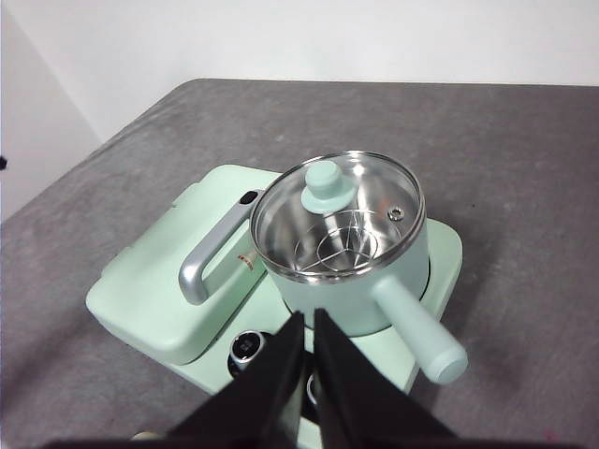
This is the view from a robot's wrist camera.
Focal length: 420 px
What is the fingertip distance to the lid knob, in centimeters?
~23.8 centimeters

